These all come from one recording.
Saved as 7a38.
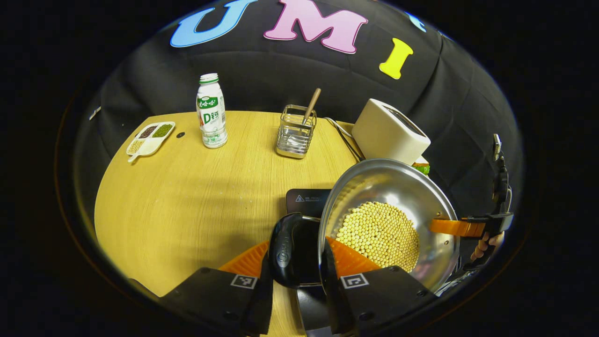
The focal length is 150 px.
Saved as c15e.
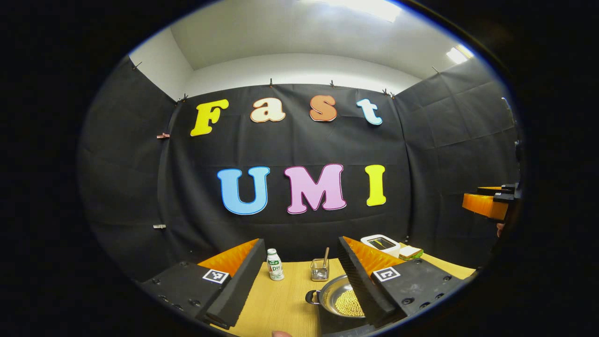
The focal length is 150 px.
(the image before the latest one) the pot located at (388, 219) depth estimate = 210 millimeters.
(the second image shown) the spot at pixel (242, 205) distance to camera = 816 millimeters.
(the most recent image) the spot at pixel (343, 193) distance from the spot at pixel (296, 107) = 707 millimeters.
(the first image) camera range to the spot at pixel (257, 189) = 279 millimeters.
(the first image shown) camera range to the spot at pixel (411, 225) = 210 millimeters.
